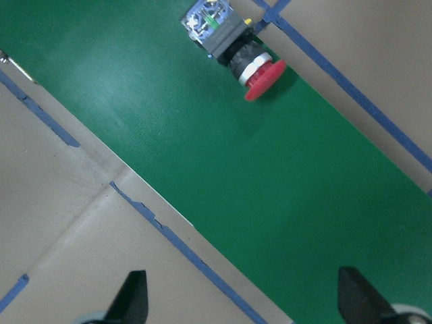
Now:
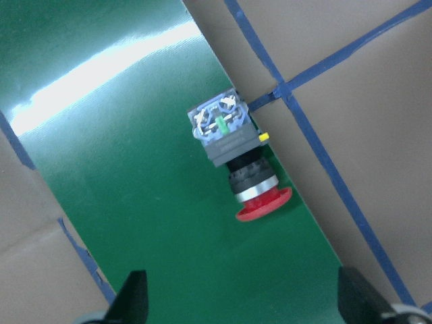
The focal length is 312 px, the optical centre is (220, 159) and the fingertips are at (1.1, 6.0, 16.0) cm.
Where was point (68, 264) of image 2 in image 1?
[129, 219]
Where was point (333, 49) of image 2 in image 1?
out of view
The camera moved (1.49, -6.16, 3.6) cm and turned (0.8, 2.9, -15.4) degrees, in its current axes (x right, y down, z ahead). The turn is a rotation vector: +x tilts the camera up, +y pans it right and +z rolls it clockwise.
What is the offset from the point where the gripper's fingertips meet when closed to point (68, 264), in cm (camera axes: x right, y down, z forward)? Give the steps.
In image 1: (129, 219)
Lens distortion: small
Corrected for the turn = (129, 219) rotated by (-0.8, -2.9, 15.4) degrees = (98, 196)
Parallax in y = 196 − 264 = -68 px
Pixels from centre = 196 − 159 = 37 px
Depth = (focal length × move down − pixels from centre × move ahead) / parallax = (312 × (-6.16) − 37 × 3.6) / (-68) = (-1921.92 − 133.2) / (-68) = -2055.12 / (-68) = 30.2 cm
Right of the camera = (x − centre x) × depth / focal length = (68 − 220) × 30.2 / 312 = -14.7 cm
Down from the camera = (y − centre y) × depth / focal length = (264 − 159) × 30.2 / 312 = 10.2 cm
Offset = (right, down, depth) − fingertips = (-14.7, 10.2, 30.2) − (1.1, 6.0, 16.0) = (-15.8, 4.2, 14.2) cm
Is that point where the fingertips would close? no
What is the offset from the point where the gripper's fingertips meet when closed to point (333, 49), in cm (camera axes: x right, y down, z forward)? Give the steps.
In image 1: out of view, so can't triangulate
Depth by eye ≈ 27.8 cm
Right of the camera = (x − centre x) × depth / focal length = (333 − 220) × 27.8 / 312 = 10.1 cm
Down from the camera = (y − centre y) × depth / focal length = (49 − 159) × 27.8 / 312 = -9.8 cm
Offset = (right, down, depth) − fingertips = (10.1, -9.8, 27.8) − (1.1, 6.0, 16.0) = (9.0, -15.8, 11.8) cm
Is that point where the fingertips would close? no
